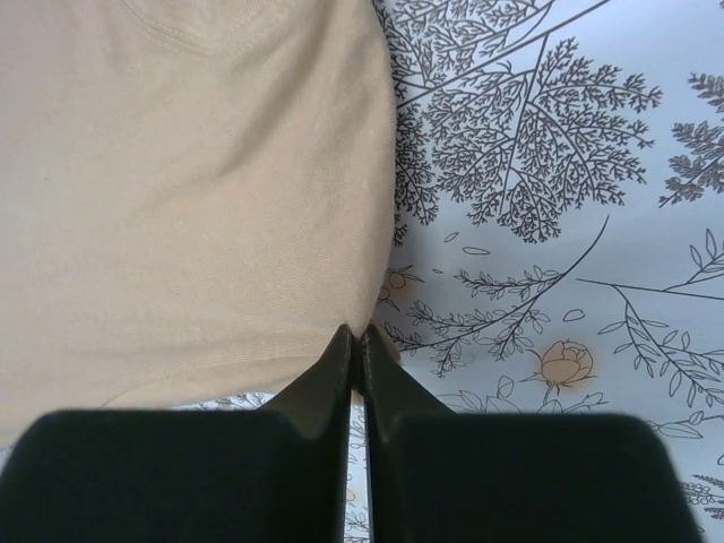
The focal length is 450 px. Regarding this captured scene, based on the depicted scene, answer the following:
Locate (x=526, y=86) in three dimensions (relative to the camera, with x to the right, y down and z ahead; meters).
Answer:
(0.047, -0.055, 0.127)

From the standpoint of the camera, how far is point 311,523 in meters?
0.055

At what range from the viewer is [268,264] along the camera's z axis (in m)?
0.185

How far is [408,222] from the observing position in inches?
6.25

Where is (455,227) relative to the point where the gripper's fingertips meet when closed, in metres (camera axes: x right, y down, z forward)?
(0.033, -0.036, 0.004)

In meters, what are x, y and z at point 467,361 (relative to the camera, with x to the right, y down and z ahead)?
(0.041, 0.033, 0.173)

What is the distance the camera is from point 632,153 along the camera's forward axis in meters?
0.123

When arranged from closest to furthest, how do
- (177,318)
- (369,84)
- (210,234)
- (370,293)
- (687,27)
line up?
1. (687,27)
2. (369,84)
3. (370,293)
4. (210,234)
5. (177,318)

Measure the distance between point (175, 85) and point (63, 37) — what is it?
58mm

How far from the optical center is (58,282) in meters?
0.245

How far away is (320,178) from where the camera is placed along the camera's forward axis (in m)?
0.161

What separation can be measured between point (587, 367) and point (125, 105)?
0.686ft

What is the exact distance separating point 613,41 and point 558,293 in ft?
0.245

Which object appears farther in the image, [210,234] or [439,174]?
[210,234]

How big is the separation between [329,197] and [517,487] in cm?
14.1

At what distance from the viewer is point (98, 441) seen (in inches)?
1.29

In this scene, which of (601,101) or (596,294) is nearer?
(601,101)

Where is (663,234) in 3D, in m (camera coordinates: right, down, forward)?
(0.088, -0.012, 0.128)

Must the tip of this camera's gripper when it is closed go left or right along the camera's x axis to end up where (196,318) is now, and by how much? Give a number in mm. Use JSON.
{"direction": "left", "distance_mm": 78}

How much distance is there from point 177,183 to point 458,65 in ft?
0.407

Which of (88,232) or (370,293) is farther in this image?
(88,232)

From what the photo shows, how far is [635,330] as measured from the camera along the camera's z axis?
0.143 meters

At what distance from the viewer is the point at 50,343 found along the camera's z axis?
10.45 inches

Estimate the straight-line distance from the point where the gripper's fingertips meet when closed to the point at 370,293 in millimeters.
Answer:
19

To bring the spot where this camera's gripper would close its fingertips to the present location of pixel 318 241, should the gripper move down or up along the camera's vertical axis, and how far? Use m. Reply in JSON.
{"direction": "up", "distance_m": 0.033}

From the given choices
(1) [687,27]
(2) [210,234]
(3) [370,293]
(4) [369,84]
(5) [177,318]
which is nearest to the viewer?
(1) [687,27]

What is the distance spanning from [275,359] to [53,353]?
0.163m
